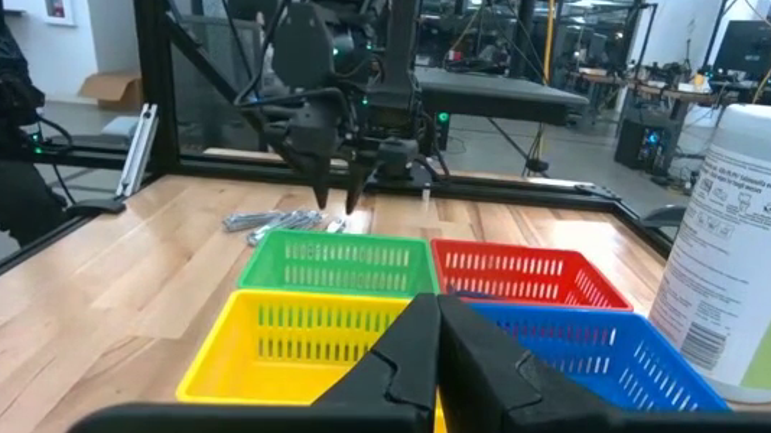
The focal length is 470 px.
In the image from the wrist camera, what shift lines the gripper up on the blue tray at (602, 345)?
a) left by 146 mm, then up by 152 mm b) right by 146 mm, then up by 152 mm c) left by 146 mm, then down by 152 mm d) right by 146 mm, then down by 152 mm
d
If the hand keeps moving straight where it points, how far until the fingertips are level with the red tray at (487, 272)?
a) 983 mm b) 320 mm c) 560 mm d) 182 mm
b
Give the sideways, vertical and forward/back distances from the fingertips to the yellow tray at (289, 338).
a) left by 91 mm, then down by 138 mm, then forward by 197 mm b) right by 91 mm, then up by 138 mm, then forward by 197 mm c) right by 91 mm, then down by 138 mm, then forward by 197 mm d) left by 91 mm, then up by 138 mm, then forward by 197 mm
a
What's the distance from the claw tips to the green tray at (305, 261)?
a) 238 mm b) 161 mm c) 351 mm
c
